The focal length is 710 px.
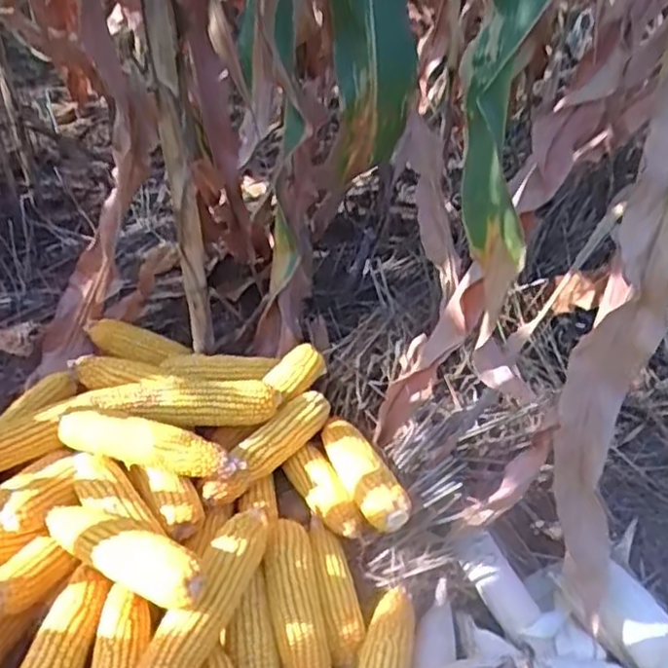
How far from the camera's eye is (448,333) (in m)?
0.84

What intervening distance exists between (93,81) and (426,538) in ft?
4.60

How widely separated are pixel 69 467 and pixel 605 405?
2.057 feet

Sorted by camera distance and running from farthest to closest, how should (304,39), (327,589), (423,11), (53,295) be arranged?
(423,11) > (53,295) > (304,39) > (327,589)

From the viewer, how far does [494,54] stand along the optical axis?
2.140ft

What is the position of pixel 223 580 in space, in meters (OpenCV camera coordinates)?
(-0.119, 0.266, 0.767)

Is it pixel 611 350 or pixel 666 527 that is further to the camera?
pixel 666 527

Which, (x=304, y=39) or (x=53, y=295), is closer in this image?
(x=304, y=39)

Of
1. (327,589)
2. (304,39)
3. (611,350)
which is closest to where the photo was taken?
(611,350)

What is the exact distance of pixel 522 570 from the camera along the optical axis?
96.6cm

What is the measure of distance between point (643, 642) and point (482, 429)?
1.226 ft

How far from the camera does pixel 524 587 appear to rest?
880 millimetres

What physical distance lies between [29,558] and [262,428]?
315 millimetres

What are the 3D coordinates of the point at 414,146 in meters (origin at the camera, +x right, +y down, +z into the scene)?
(0.179, -0.418, 1.586)

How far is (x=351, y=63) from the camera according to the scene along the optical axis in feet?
3.07

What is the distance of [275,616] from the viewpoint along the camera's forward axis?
0.80 m

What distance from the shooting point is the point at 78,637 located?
72.4cm

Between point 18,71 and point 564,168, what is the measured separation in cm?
200.9

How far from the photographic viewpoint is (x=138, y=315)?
1.22m

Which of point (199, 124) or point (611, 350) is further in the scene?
point (199, 124)

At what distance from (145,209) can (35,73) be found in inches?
35.81

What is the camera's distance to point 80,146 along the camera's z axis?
1.78 meters

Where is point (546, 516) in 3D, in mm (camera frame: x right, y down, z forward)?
(296, 254, 992)
